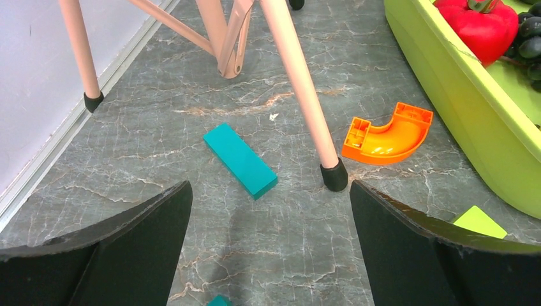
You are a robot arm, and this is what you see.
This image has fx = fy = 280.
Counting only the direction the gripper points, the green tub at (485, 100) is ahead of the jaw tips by 6.3 centimetres.
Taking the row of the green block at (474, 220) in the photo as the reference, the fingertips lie above it.
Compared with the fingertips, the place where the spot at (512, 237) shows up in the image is lower.
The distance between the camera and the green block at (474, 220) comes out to 18.6 centimetres.
